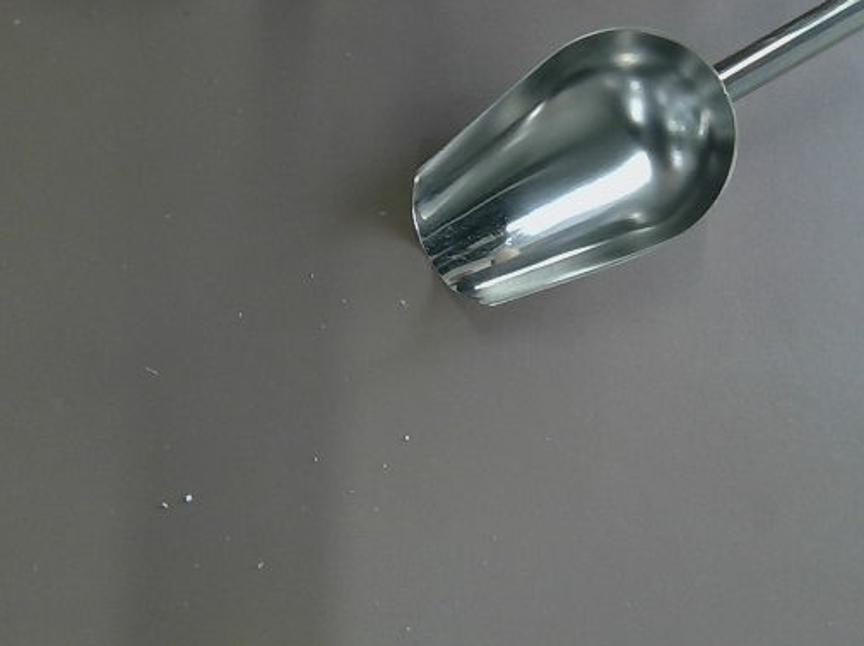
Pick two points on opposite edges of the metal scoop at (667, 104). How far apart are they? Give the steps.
Actual size ~ 8.2 cm
Opposite edges: (629, 29), (714, 198)
Size in pixels = sqrt((714 - 629)**2 + (198 - 29)**2) = 189 px
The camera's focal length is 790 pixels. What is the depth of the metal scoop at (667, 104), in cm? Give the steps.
Distance = focal length * actual size / size in pixels = 790 * 8.2 / 189 = 34.3 cm
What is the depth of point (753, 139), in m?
0.385
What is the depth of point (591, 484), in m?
0.371
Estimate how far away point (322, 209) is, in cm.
37.1
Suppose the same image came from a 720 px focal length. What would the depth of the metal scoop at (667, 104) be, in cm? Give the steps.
Distance = focal length * actual size / size in pixels = 720 * 8.2 / 189 = 31.2 cm
